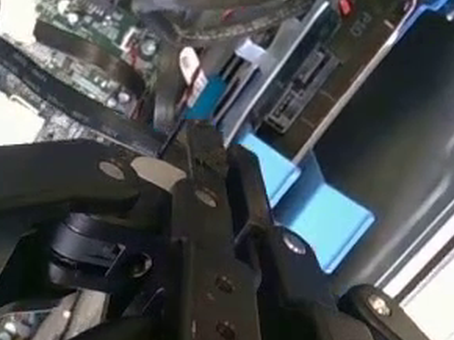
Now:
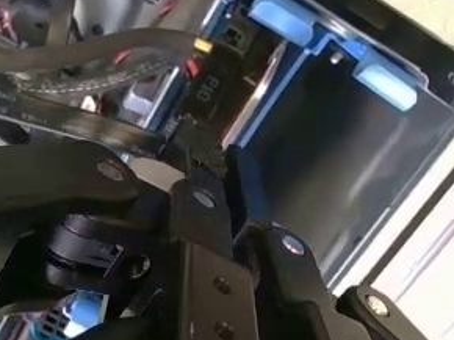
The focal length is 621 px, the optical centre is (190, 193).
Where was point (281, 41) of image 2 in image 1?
out of view
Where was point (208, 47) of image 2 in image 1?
out of view
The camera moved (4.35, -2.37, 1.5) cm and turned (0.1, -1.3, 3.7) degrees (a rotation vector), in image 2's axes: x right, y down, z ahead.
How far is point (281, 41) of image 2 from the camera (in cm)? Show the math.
Same point in image 1: out of view, so can't triangulate
Estimated depth ≈ 16.4 cm
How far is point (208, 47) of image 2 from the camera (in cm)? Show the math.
Same point in image 1: out of view, so can't triangulate
Estimated depth ≈ 15.6 cm
